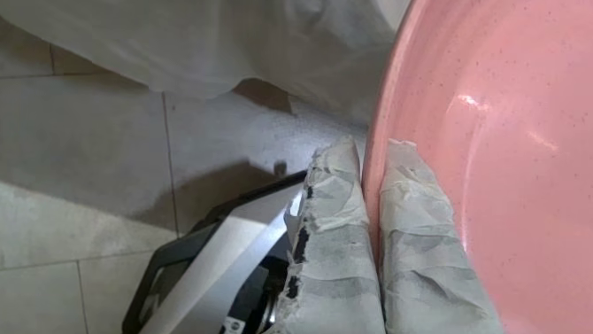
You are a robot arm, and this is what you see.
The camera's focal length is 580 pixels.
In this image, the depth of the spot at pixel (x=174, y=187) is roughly 1082mm.
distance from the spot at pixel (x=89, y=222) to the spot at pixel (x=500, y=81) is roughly 992mm
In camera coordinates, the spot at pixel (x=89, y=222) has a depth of 1047mm.
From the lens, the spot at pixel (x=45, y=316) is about 1037mm away.
